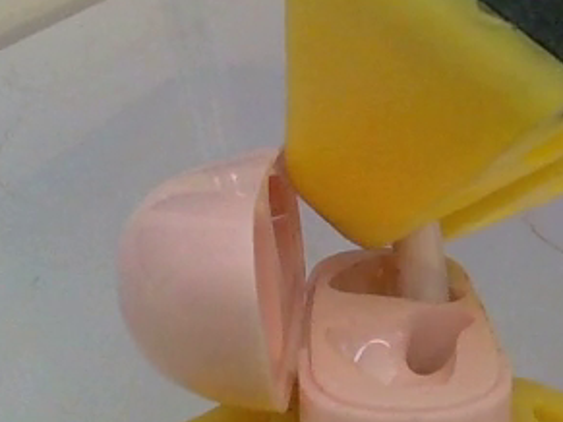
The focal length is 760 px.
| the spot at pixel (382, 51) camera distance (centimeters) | 7.1 |
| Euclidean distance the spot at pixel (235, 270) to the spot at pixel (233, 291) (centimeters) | 0.2 |
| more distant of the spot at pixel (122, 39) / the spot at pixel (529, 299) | spot at pixel (122, 39) |
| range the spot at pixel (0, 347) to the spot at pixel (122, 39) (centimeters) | 32.3 |
